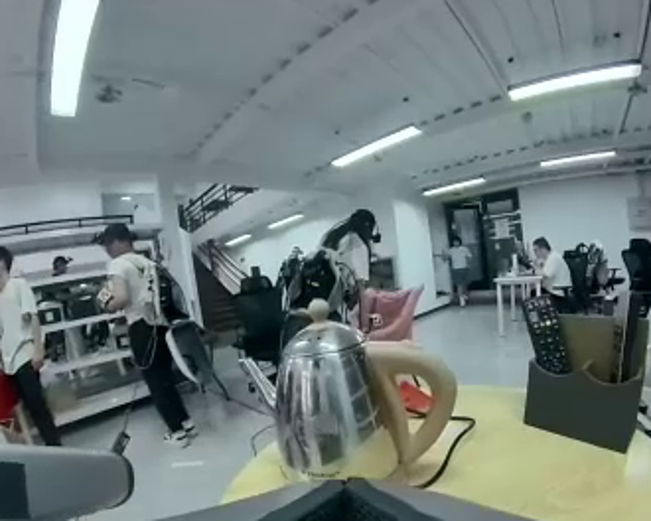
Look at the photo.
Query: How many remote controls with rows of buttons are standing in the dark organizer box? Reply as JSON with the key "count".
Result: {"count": 1}
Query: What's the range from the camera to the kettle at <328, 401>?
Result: ~1 foot
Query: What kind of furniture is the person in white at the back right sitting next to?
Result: A white table
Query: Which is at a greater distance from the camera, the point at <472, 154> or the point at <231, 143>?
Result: The point at <472, 154>
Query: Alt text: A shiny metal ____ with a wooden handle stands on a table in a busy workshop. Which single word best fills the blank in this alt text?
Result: Kettle
